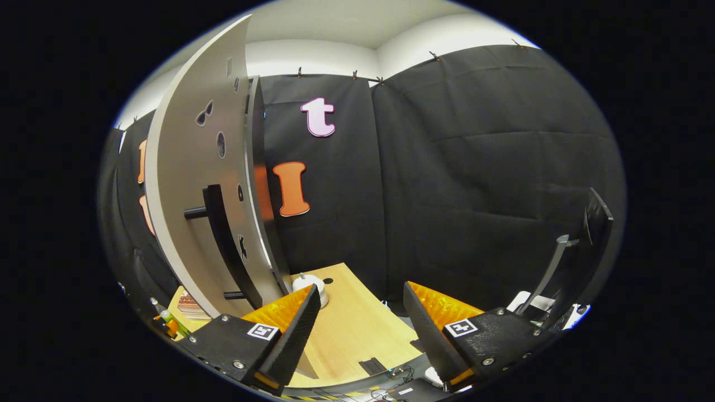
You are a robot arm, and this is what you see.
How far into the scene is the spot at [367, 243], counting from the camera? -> Approximately 1.170 m.
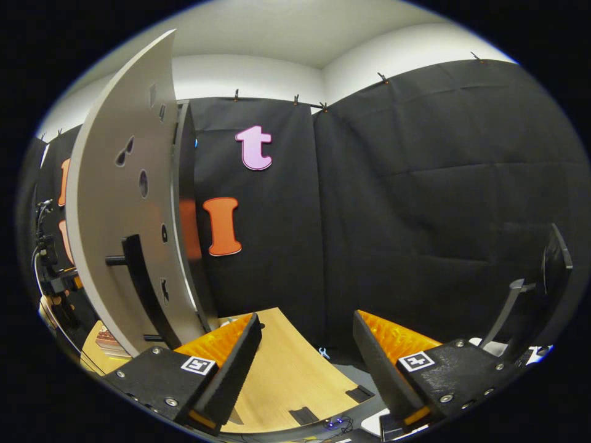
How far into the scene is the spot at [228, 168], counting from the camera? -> Approximately 0.952 m.
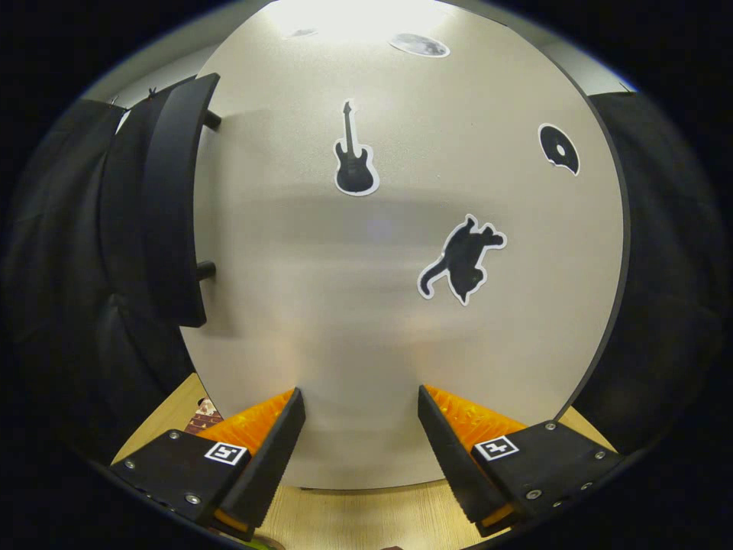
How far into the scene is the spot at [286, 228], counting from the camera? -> Approximately 0.124 m.
